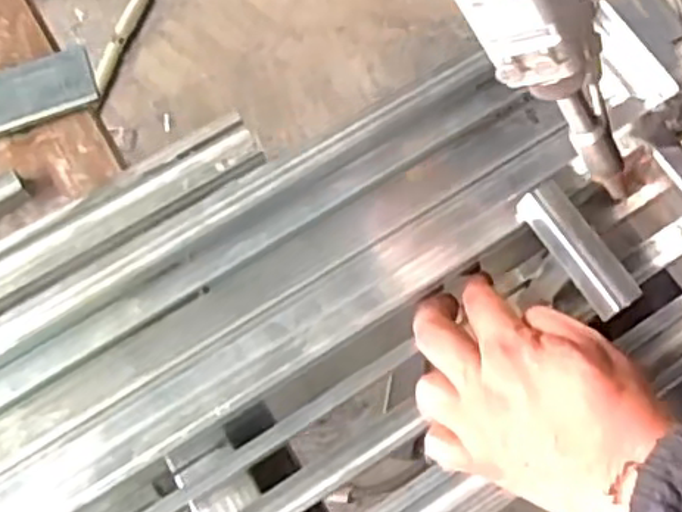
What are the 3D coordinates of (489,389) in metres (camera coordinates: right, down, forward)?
(0.080, 0.071, 0.451)

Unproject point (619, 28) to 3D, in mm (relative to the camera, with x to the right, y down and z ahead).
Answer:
(182, -149, 531)

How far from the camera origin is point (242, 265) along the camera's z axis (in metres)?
0.524

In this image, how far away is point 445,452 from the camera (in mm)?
479

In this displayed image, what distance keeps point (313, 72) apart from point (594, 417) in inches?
43.86

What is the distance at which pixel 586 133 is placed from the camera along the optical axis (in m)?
0.372

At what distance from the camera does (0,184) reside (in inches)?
24.58

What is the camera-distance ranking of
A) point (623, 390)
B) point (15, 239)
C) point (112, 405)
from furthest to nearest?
point (15, 239)
point (112, 405)
point (623, 390)

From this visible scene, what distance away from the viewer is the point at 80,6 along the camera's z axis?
1.510 m

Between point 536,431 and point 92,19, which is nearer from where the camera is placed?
point 536,431

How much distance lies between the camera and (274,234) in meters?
0.523

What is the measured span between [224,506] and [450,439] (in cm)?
14.7

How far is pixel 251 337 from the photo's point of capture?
0.514 meters

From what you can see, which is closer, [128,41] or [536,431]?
[536,431]

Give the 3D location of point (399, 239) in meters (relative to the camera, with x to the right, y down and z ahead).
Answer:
(0.037, -0.011, 0.526)

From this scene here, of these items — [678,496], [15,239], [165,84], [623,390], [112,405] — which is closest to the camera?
[678,496]

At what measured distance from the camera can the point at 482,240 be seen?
0.504 meters

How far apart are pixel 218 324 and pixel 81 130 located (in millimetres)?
218

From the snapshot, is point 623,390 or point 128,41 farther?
point 128,41

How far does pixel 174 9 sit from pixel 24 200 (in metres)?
0.931

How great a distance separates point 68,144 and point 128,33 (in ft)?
2.866

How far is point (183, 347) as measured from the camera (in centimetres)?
52.2

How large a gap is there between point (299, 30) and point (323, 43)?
0.171 ft
